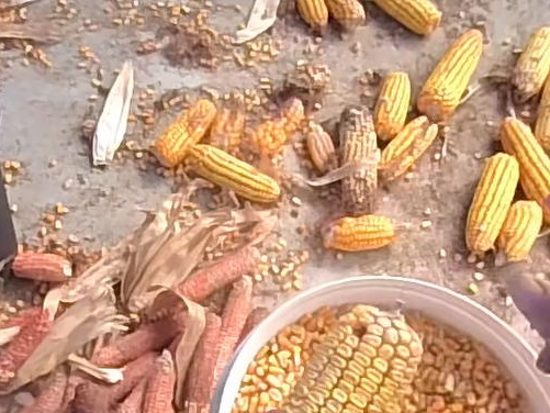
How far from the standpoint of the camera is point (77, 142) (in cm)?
91.1

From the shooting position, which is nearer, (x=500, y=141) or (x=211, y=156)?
(x=211, y=156)

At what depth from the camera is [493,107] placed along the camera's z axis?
99.5 centimetres

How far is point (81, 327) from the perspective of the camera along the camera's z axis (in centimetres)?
70.1

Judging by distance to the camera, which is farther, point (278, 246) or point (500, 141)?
point (500, 141)

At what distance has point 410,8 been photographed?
1044 millimetres

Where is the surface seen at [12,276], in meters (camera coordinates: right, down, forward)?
(-0.321, 0.085, 0.778)

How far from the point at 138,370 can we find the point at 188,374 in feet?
0.175

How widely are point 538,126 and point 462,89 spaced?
116 millimetres

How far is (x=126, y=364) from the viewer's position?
2.328ft

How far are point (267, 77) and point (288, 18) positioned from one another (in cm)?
13.6

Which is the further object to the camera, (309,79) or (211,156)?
(309,79)

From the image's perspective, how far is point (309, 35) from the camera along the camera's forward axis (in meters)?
1.052

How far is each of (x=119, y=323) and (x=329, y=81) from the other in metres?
0.493

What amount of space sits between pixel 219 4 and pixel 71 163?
1.247ft

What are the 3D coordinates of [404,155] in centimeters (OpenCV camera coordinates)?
(17.5, -6.9, 90.0)

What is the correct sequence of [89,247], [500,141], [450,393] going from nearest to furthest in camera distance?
[450,393] → [89,247] → [500,141]

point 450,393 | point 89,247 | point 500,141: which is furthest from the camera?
point 500,141

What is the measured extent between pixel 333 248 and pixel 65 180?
0.374 m

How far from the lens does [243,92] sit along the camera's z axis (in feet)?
3.187

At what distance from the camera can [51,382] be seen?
682mm

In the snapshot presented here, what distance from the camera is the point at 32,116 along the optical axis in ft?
3.056

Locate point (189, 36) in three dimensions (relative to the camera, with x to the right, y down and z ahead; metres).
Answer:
(-0.136, -0.267, 1.027)
